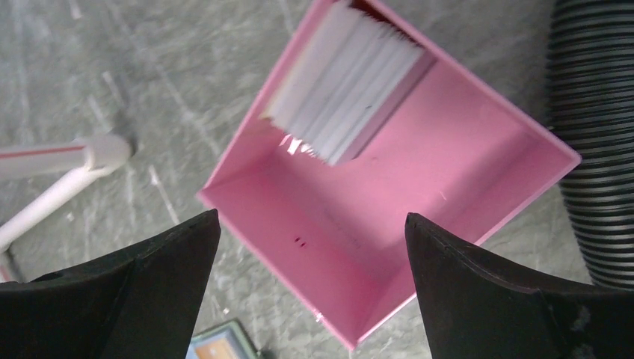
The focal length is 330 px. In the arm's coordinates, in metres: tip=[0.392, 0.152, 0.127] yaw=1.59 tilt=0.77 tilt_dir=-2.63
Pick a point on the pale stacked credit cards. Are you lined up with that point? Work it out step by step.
Pale stacked credit cards: at (348, 82)
Spot straight below the gripper: (378, 173)
Gap right in the picture ~ -0.004 m
Gap up in the picture ~ 0.064 m
Picture right, in the arm's axes = (cos(yaw), sin(yaw)) = (cos(1.59), sin(1.59)) = (-0.019, 1.000)
Picture up, in the arm's axes = (-sin(yaw), cos(yaw)) = (-1.000, -0.019)
Move = gap right * picture right + gap up * picture up = -0.004 * (-0.019, 1.000) + 0.064 * (-1.000, -0.019) = (-0.064, -0.005) m
Goal = tip + move = (0.392, 0.152) + (-0.064, -0.005) = (0.328, 0.147) m
Length of the move = sqrt((-0.064)**2 + (-0.005)**2) = 0.064 m
Lined up (within 0.02 m)? 0.064 >= 0.02, so no
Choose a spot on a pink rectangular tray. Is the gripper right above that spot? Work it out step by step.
Pink rectangular tray: at (463, 172)
Spot straight below the gripper: (378, 173)
Gap right in the picture ~ 0.061 m
Gap up in the picture ~ 0.005 m
Picture right, in the arm's axes = (cos(yaw), sin(yaw)) = (cos(1.59), sin(1.59)) = (-0.019, 1.000)
Picture up, in the arm's axes = (-sin(yaw), cos(yaw)) = (-1.000, -0.019)
Move = gap right * picture right + gap up * picture up = 0.061 * (-0.019, 1.000) + 0.005 * (-1.000, -0.019) = (-0.006, 0.061) m
Goal = tip + move = (0.392, 0.152) + (-0.006, 0.061) = (0.386, 0.213) m
Length of the move = sqrt((-0.006)**2 + 0.061**2) = 0.061 m
Lined up (within 0.02 m)? 0.061 >= 0.02, so no
